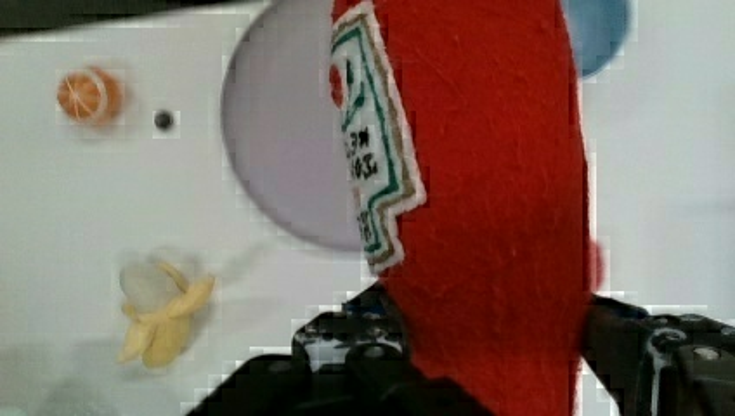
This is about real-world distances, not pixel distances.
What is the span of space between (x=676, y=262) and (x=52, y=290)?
0.563 metres

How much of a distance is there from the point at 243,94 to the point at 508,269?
38.1cm

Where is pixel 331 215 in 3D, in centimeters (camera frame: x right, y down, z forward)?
(-3.9, 1.2, 48.1)

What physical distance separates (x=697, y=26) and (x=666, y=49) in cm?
3.9

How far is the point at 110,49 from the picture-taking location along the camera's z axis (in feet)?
1.530

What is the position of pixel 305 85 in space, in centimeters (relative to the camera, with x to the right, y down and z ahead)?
(-6.2, -10.4, 47.5)

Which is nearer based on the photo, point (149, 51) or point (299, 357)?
point (299, 357)

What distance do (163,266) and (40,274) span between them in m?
0.107

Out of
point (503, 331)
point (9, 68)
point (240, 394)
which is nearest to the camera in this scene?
point (240, 394)

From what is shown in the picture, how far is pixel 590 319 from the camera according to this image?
14.9 cm

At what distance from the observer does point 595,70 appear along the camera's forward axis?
0.478m

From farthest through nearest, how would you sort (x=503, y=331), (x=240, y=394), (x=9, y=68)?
(x=9, y=68) > (x=503, y=331) > (x=240, y=394)

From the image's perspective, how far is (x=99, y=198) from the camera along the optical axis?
47.2 cm

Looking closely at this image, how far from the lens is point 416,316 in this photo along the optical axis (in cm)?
13.2

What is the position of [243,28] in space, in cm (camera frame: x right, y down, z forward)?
(-11.6, -15.3, 47.2)

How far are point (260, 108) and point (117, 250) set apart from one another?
0.178 meters

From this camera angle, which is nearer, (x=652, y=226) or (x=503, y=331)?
(x=503, y=331)

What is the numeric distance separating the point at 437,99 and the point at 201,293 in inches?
15.25

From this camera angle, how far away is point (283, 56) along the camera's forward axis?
468 millimetres

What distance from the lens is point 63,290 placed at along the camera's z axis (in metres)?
0.469

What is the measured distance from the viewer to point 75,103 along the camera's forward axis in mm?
456

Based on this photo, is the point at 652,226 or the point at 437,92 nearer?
the point at 437,92

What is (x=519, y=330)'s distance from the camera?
0.135 metres
